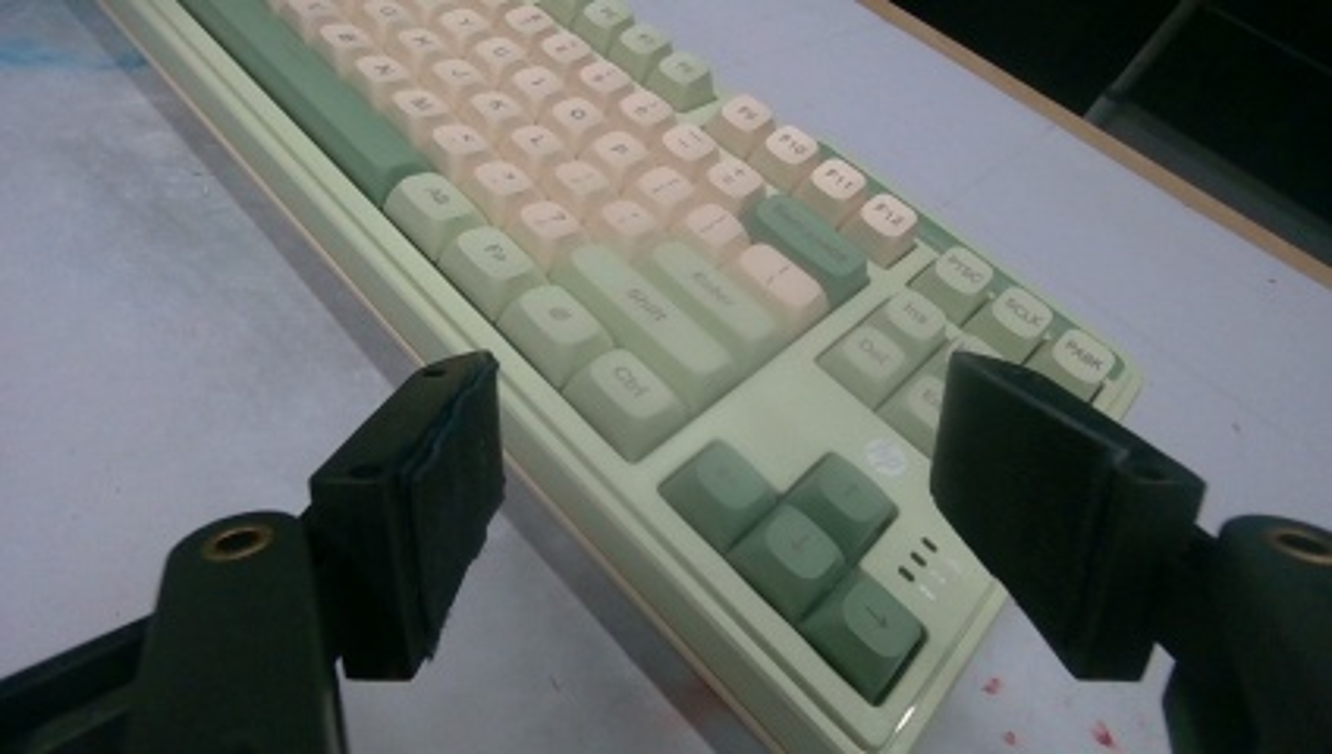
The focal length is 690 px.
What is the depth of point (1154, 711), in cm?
16.3
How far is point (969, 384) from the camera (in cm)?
9.2
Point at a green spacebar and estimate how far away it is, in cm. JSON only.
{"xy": [334, 117], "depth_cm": 17.9}
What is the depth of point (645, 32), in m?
0.234
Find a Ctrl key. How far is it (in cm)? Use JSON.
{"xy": [617, 394], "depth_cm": 14.5}
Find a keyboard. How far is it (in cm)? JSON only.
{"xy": [576, 212], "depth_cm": 18.2}
